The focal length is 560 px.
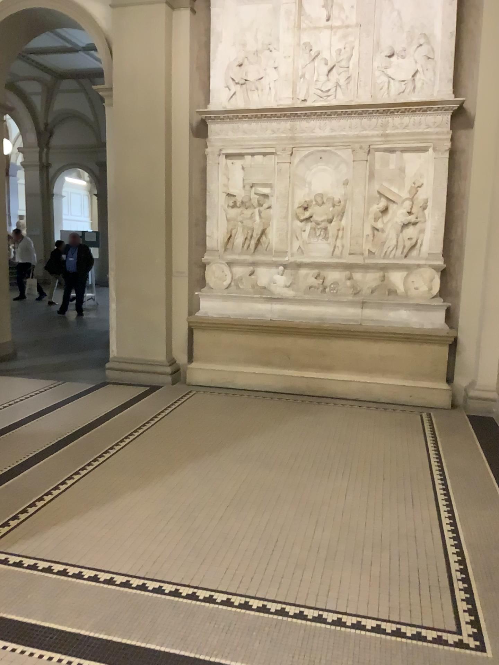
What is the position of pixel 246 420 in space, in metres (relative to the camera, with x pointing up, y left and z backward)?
(-0.79, 0.03, -4.84)

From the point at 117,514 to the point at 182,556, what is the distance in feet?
1.88

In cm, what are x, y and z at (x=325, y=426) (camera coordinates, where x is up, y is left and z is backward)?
(-82, -64, -476)

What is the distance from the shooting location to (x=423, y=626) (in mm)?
2283

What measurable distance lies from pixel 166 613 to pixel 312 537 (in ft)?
3.04

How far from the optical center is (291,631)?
2.25 meters

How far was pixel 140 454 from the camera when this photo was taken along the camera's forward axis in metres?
4.01

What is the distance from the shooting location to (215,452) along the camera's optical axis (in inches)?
163

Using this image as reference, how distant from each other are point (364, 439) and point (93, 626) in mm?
2712

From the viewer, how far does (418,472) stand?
3820 mm

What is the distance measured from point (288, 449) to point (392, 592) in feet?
5.81

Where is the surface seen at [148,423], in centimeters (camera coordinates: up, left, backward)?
(-78, 86, -467)

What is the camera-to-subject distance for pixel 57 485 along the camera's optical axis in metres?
3.47

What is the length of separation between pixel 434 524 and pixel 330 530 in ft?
1.97

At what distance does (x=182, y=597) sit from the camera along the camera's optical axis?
7.99 feet

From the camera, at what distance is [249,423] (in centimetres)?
478

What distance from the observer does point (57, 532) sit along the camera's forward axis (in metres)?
2.93
